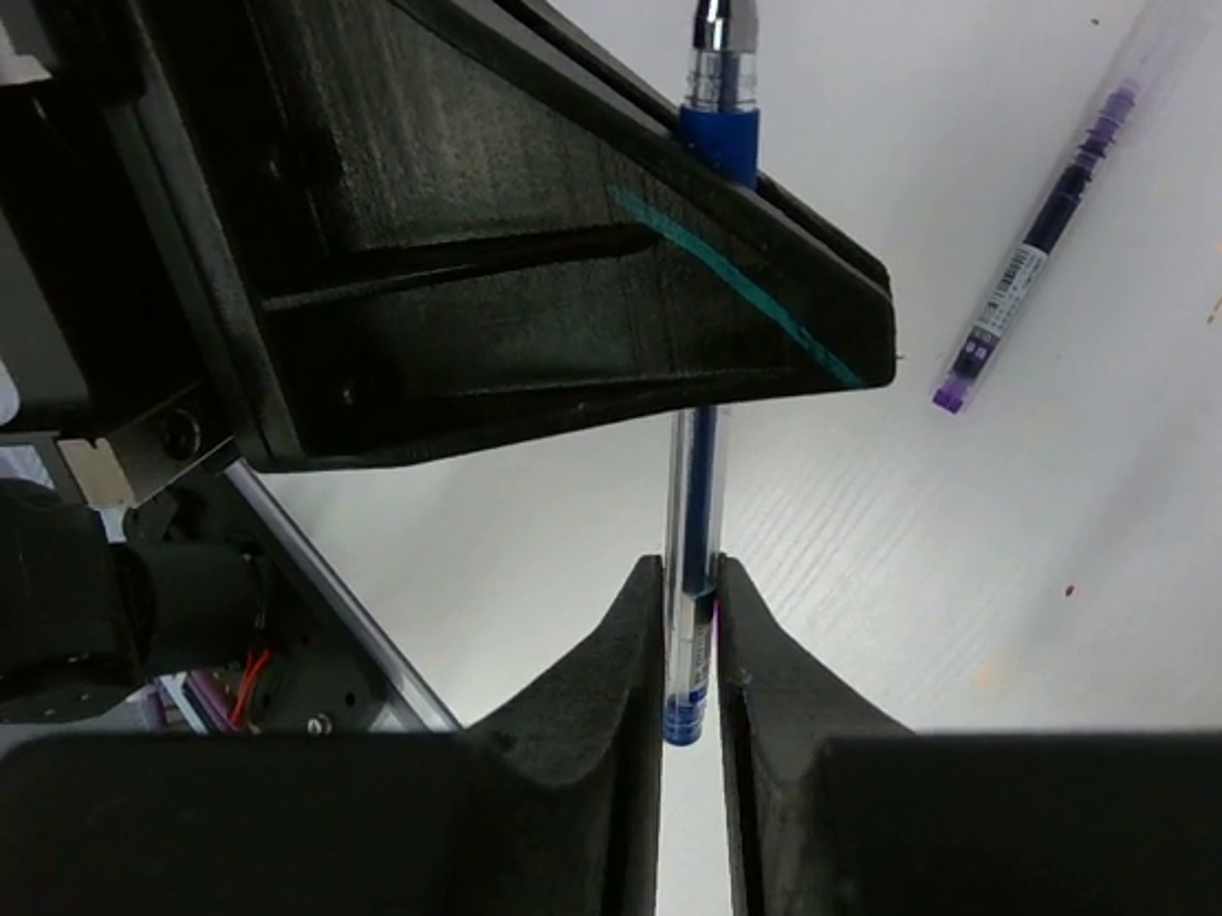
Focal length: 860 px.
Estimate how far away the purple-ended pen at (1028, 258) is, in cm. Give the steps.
Physical size ≈ 14.5 cm
Edges: (940, 407), (1182, 2)
Size in the image = sqrt((1182 - 940)^2 + (407 - 2)^2) = 472 px
Depth = focal length * physical size / size in the image = 860 * 14.5 / 472 = 26.4 cm
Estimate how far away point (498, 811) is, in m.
0.044
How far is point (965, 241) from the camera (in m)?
0.290
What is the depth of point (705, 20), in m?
0.108
